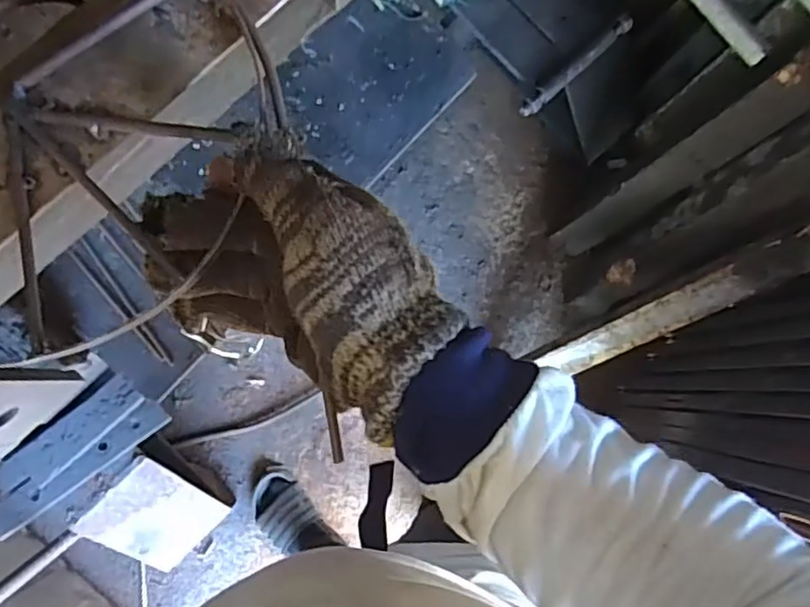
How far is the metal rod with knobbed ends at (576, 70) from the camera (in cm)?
92.6
